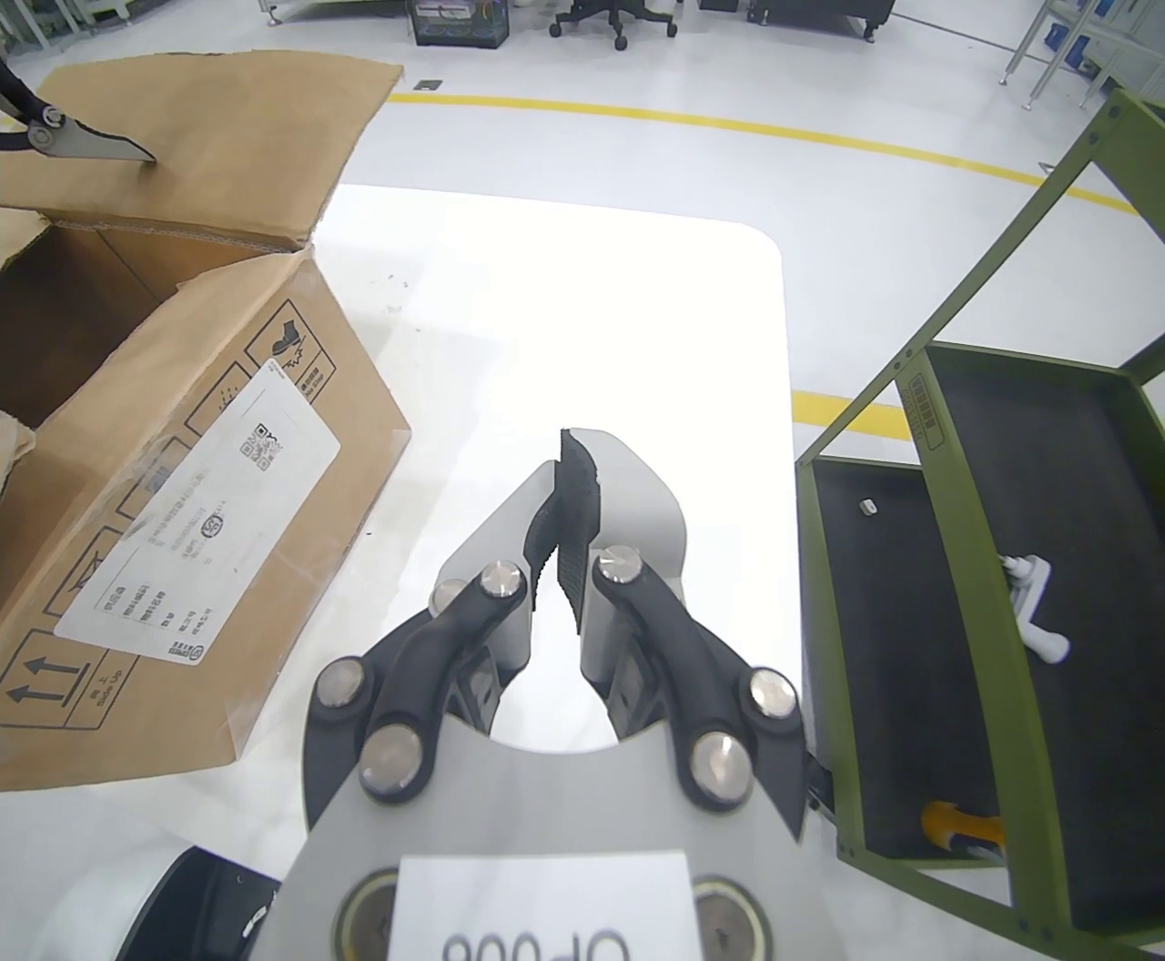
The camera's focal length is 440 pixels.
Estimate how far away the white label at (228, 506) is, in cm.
18.3
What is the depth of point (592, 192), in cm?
151.2
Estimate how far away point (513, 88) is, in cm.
190.2
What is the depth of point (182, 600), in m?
0.181
